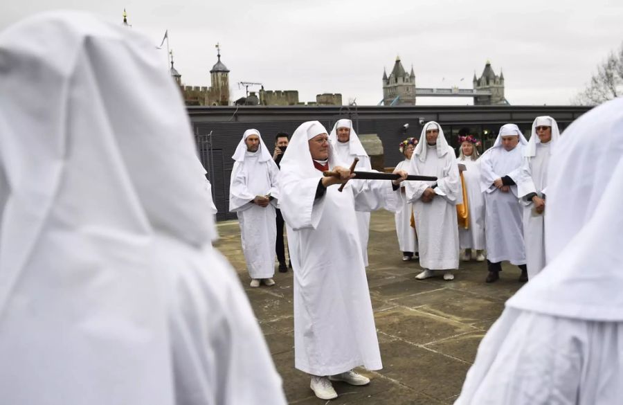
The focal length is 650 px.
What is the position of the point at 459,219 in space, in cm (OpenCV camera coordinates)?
(233, 27, 1028)

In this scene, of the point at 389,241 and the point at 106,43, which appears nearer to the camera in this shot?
the point at 106,43

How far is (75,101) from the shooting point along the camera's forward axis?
4.06 feet

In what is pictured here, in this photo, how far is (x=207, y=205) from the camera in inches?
55.9

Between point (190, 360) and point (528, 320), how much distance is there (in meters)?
0.84

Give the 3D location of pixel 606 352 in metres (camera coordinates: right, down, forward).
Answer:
(0.70, 0.36, 1.55)

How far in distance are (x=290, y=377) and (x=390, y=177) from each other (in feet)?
5.88

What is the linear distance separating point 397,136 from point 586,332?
22.1m

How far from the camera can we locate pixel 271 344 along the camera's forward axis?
6.16m

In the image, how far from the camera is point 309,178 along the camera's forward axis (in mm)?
4941

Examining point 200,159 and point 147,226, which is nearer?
point 147,226

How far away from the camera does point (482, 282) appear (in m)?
8.68

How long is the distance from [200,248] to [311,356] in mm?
3582

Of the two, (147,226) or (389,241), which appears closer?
(147,226)

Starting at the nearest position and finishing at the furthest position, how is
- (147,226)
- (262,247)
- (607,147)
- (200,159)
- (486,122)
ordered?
(147,226), (607,147), (262,247), (200,159), (486,122)

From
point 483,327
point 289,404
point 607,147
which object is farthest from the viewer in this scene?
point 483,327

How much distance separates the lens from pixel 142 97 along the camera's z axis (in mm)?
1295

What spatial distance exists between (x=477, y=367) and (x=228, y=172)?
16698 mm

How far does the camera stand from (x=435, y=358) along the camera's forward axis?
5.52 metres

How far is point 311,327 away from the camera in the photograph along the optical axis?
480 centimetres

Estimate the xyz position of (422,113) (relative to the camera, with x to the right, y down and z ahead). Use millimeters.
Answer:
(4141, -3329, 24297)

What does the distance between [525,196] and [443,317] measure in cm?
213

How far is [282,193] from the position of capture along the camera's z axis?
496cm
